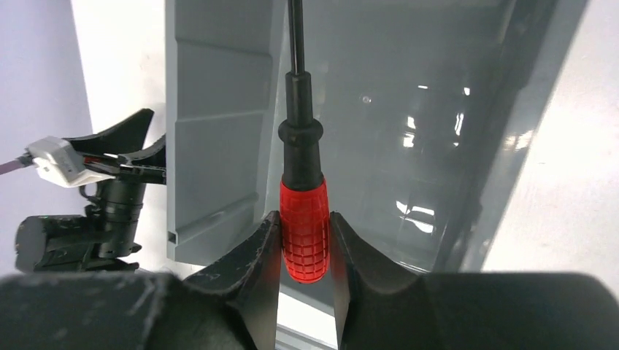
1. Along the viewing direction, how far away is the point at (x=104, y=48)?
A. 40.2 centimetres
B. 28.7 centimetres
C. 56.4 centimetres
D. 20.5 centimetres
C
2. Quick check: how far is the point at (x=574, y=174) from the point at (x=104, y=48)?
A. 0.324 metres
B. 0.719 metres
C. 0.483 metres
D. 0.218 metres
B
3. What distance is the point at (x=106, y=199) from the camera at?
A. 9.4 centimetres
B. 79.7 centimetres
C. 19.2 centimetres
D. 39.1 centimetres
D
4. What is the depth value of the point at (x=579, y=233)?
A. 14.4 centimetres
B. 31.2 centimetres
B
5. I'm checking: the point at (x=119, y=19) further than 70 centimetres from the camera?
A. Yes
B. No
B
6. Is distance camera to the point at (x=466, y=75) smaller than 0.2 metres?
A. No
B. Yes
A
